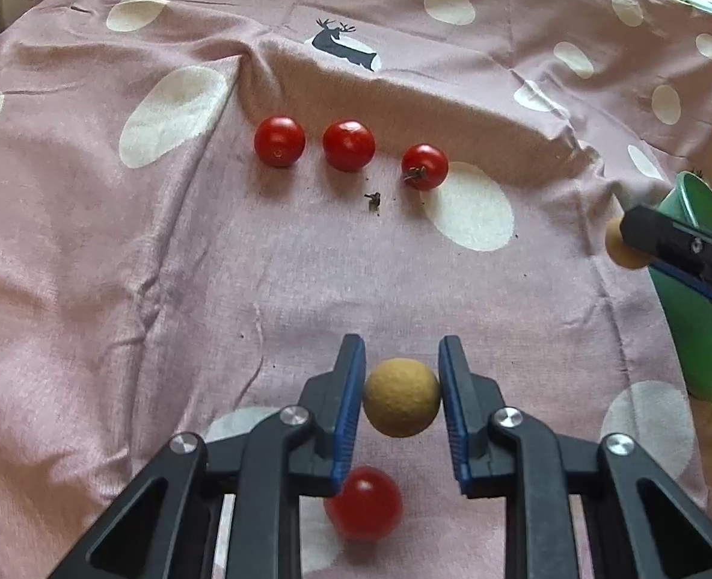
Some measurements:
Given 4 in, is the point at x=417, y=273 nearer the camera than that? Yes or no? No
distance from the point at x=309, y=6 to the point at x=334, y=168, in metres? Close to 0.226 m.
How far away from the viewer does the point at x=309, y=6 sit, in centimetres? Approximately 28.4 cm.
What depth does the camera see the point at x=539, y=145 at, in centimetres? Its depth is about 23.1 cm.
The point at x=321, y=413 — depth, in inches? Maybe 3.4 in.
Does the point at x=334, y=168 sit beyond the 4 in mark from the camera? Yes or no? Yes
